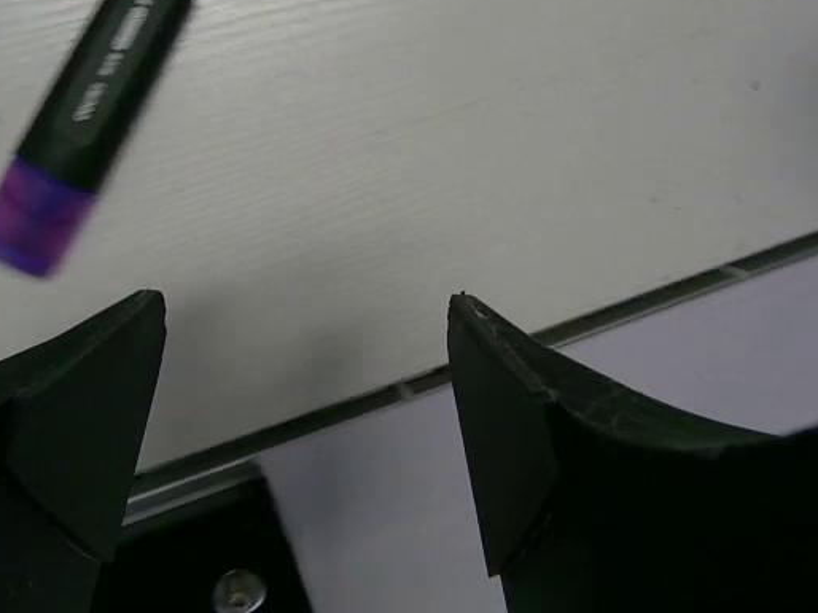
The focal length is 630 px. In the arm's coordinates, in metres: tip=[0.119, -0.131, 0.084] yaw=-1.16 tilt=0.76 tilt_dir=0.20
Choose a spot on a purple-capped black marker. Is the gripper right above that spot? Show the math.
Purple-capped black marker: pixel (67, 152)
Going straight down, the gripper lands at: (270, 254)
Error right in the image ≈ -0.064 m
Error up in the image ≈ 0.036 m
Image right, in the arm's axes = (cos(yaw), sin(yaw)) = (cos(-1.16), sin(-1.16)) = (0.399, -0.917)
Image up, in the arm's axes = (-sin(yaw), cos(yaw)) = (0.917, 0.399)
Move = error right · image right + error up · image up = -0.064 · (0.399, -0.917) + 0.036 · (0.917, 0.399) = (0.007, 0.073) m
Target = tip + move = (0.119, -0.131) + (0.007, 0.073) = (0.126, -0.058) m
Length of the move = √(0.007² + 0.073²) = 0.073 m
Lined up (within 0.02 m)? 0.073 ≥ 0.02, so no
